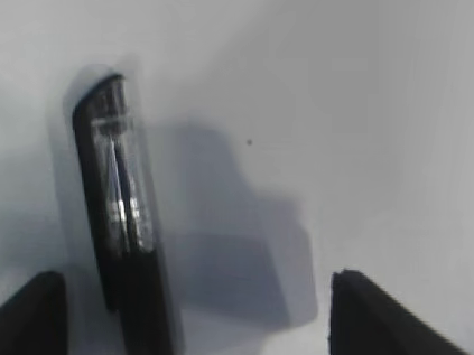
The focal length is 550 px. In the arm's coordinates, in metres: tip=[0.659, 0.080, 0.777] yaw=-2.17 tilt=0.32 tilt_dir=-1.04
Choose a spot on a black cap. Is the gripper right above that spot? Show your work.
Black cap: at (123, 250)
Going straight down, the gripper lands at: (196, 303)
Gap right in the image ≈ -0.016 m
Gap up in the image ≈ 0.013 m
Image right, in the arm's axes = (cos(yaw), sin(yaw)) = (cos(-2.17), sin(-2.17)) = (-0.564, -0.826)
Image up, in the arm's axes = (-sin(yaw), cos(yaw)) = (0.826, -0.564)
Move = gap right × image right + gap up × image up = -0.016 × (-0.564, -0.826) + 0.013 × (0.826, -0.564) = (0.020, 0.006) m
Goal = tip + move = (0.659, 0.080) + (0.020, 0.006) = (0.679, 0.086) m
Distance to move = √(0.020² + 0.006²) = 0.021 m
Lined up (within 0.02 m)? 0.021 ≥ 0.02, so no
